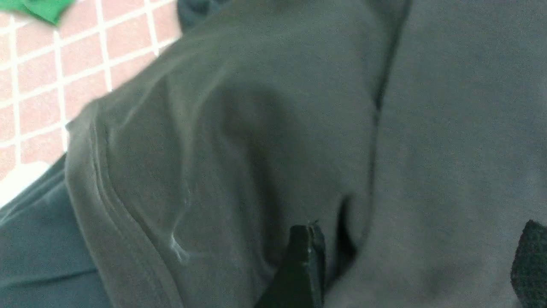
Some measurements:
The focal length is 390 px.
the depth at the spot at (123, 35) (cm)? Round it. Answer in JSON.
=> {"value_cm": 33}
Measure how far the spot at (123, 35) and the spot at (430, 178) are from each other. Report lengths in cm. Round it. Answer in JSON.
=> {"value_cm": 28}
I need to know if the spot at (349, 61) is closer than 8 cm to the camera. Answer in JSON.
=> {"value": false}
